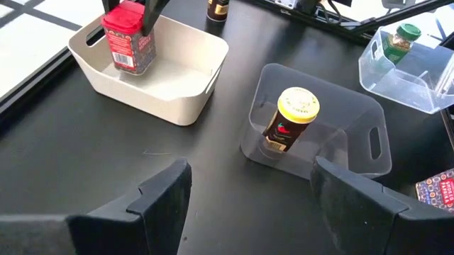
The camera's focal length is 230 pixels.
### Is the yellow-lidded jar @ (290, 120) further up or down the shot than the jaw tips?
Up.

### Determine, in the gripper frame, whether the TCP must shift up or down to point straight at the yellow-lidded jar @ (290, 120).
Down.

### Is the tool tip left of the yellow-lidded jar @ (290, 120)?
Yep.

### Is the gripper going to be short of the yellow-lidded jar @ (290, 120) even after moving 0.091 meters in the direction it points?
Yep.

